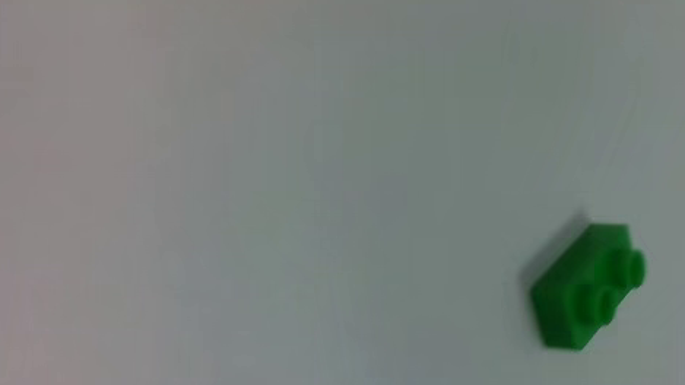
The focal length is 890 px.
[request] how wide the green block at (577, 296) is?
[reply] roughly 1.8 centimetres
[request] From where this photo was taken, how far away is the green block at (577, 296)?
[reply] Close to 19.5 centimetres.
